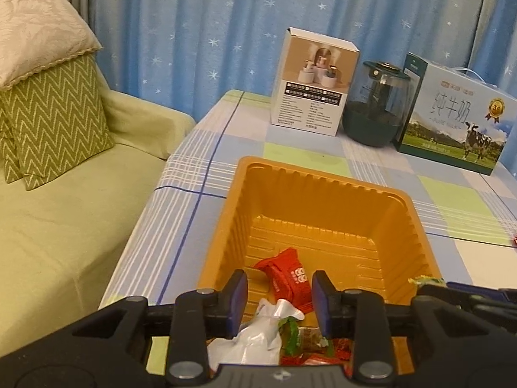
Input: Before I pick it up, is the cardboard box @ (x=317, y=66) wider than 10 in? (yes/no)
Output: No.
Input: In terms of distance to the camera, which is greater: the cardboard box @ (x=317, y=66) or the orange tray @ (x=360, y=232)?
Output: The cardboard box.
